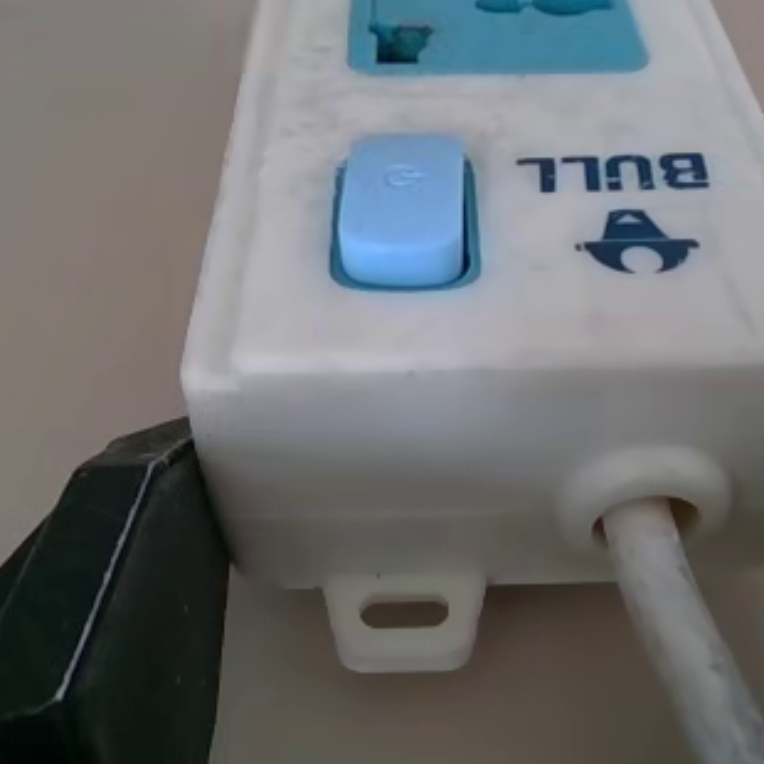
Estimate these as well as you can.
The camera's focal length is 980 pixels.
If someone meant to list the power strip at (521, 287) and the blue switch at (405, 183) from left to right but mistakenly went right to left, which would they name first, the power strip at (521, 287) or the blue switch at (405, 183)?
the power strip
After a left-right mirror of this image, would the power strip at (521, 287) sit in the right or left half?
left
